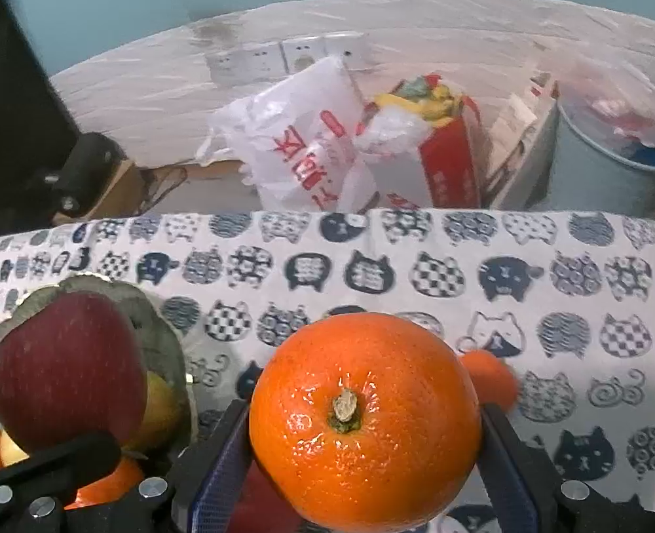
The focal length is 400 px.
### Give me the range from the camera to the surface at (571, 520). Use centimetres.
5.6

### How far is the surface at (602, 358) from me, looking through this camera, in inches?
9.0

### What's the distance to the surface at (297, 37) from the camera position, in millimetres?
691

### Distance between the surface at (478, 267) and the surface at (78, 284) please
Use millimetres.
322

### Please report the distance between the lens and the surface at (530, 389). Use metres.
0.238

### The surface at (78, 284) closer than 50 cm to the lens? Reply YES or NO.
YES

